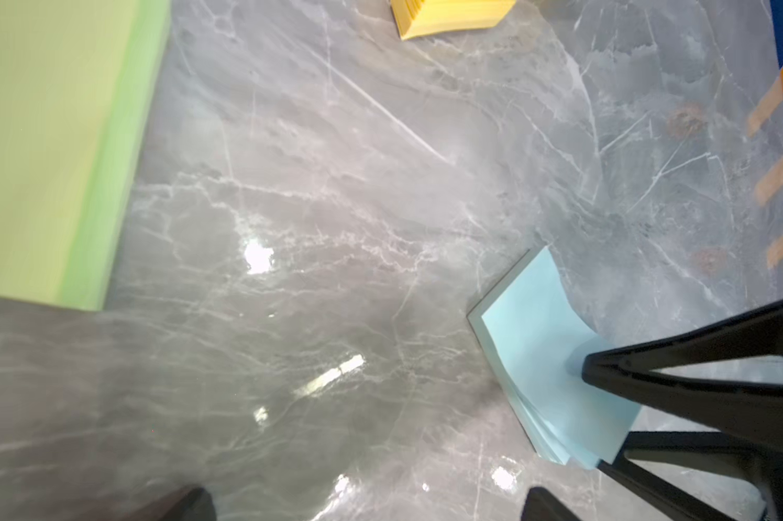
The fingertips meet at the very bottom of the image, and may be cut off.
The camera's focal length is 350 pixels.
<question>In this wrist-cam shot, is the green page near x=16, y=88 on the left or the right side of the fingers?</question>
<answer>left</answer>
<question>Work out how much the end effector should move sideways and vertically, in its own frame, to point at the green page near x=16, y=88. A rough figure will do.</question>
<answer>left 7 centimeters, then up 9 centimeters</answer>
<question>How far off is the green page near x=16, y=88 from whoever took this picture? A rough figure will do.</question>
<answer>7 centimeters</answer>
